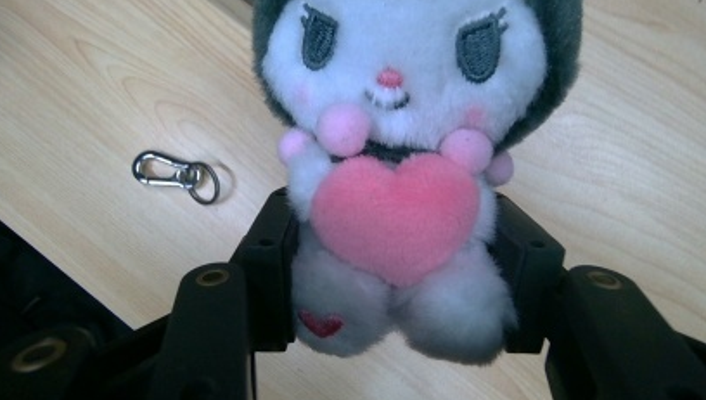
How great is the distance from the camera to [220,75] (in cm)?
25.4

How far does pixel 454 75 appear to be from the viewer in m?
0.08

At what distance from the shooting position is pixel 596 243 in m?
0.23

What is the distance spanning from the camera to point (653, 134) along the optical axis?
22.6cm

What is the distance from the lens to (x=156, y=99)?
259mm

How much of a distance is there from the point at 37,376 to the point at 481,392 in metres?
0.25

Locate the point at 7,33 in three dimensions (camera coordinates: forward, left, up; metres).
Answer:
(0.271, 0.248, 0.120)

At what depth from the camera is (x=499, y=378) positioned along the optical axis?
238 millimetres

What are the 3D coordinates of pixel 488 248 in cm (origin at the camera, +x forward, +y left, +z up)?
(8.7, -3.2, -1.1)

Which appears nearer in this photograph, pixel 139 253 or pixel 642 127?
pixel 642 127

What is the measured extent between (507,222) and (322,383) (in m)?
0.21

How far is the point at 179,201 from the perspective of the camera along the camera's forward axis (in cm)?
25.8

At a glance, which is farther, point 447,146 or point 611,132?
point 611,132

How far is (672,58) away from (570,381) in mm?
253

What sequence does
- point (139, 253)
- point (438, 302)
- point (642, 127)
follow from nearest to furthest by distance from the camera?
point (438, 302), point (642, 127), point (139, 253)

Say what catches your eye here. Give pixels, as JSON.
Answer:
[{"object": "plush", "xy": [395, 158]}]

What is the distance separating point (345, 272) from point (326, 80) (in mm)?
41

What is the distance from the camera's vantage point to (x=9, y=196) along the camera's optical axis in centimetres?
27.2
